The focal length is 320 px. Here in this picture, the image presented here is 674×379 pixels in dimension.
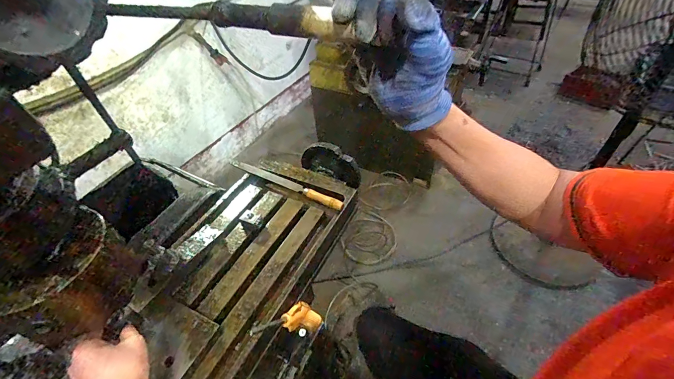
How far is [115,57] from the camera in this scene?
1404 millimetres

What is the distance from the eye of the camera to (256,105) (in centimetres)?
227.0

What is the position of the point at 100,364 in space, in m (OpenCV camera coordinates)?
(-0.255, 0.188, 0.347)

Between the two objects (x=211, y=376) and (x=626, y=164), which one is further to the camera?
(x=211, y=376)

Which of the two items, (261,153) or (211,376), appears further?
(261,153)

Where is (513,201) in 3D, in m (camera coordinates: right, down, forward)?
(0.194, 0.013, 0.356)

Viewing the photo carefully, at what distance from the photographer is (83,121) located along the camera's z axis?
53.34 inches

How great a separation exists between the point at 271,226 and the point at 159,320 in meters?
0.219

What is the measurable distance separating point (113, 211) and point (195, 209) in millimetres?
163

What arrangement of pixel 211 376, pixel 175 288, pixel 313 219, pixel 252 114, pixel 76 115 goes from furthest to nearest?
pixel 252 114
pixel 76 115
pixel 313 219
pixel 175 288
pixel 211 376

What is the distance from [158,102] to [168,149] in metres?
0.247

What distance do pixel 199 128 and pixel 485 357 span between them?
1840 mm

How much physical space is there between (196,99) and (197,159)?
1.184 feet

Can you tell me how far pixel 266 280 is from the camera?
0.514 meters

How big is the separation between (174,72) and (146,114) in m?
0.261

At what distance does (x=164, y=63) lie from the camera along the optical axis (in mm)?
1580

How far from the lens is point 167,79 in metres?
1.629

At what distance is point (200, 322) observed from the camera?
449 mm

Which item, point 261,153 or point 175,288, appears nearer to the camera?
point 175,288

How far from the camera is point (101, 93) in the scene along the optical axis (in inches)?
53.79

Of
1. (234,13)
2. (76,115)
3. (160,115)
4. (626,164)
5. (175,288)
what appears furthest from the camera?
(160,115)

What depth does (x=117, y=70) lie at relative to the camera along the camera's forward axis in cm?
139.4

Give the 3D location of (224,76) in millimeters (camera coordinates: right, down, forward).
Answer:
(-672, -678, 1933)
